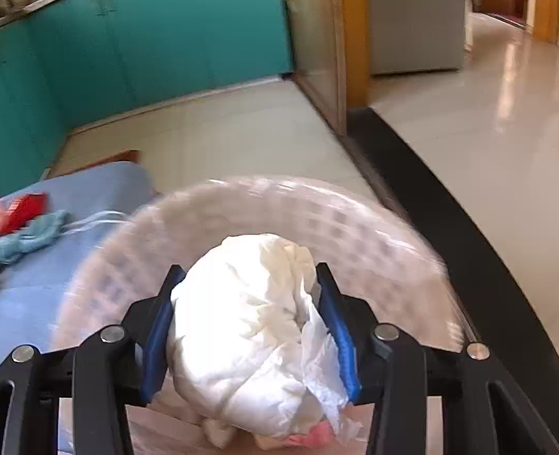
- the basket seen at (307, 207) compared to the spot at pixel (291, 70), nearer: basket seen at (307, 207)
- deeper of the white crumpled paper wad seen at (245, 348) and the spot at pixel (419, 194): spot at pixel (419, 194)
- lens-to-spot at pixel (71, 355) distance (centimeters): 6.6
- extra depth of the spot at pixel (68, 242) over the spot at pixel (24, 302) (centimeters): 5.3
